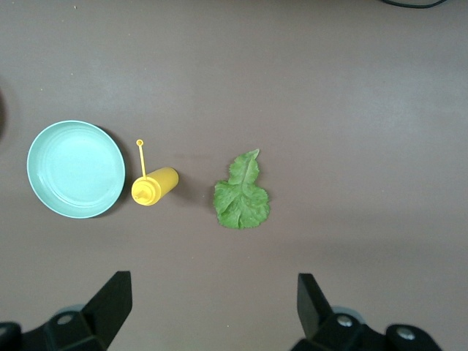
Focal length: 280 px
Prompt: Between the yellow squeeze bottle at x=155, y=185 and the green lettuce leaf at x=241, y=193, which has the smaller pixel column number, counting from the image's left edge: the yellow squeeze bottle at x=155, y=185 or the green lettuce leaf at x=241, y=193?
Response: the yellow squeeze bottle

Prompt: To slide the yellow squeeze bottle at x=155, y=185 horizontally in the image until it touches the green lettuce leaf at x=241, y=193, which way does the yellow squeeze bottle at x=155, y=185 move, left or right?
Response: right

